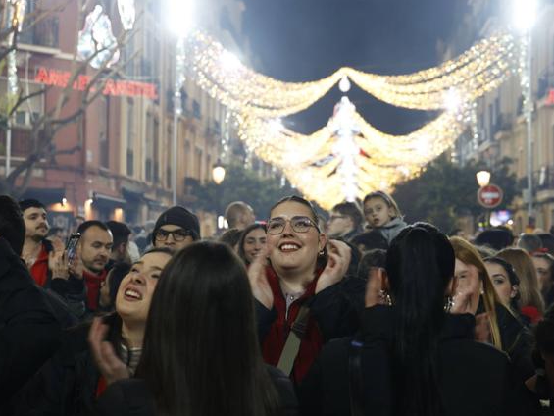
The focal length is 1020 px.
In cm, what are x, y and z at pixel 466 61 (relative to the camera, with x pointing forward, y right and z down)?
(2245, 419, -325)

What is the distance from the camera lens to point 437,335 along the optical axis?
3.70 meters

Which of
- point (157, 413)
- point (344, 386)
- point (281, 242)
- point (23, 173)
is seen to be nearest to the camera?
point (157, 413)

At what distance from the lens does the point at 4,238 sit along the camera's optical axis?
155 inches

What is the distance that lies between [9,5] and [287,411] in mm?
22487

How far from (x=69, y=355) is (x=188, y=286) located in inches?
46.0

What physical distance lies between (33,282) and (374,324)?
122 cm

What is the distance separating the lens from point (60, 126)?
2368 cm

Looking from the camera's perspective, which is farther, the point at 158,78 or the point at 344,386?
the point at 158,78

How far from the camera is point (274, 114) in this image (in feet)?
85.2

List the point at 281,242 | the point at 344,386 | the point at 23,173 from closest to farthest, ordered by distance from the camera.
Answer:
the point at 344,386
the point at 281,242
the point at 23,173

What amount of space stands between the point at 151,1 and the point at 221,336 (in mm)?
40615

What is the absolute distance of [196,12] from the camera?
50903 millimetres

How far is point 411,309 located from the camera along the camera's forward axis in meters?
3.69

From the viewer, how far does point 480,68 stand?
22460mm

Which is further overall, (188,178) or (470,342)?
(188,178)

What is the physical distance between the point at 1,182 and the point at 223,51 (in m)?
5.93

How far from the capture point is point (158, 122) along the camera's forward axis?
146 ft

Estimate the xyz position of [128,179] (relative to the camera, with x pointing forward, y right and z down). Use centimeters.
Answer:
(3842, -558, -109)

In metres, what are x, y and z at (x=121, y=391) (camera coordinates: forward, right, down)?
(3.09, -0.47, 0.56)

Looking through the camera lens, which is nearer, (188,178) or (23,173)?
(23,173)

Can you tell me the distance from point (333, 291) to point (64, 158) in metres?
28.2

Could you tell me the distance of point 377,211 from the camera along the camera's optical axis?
1050 cm
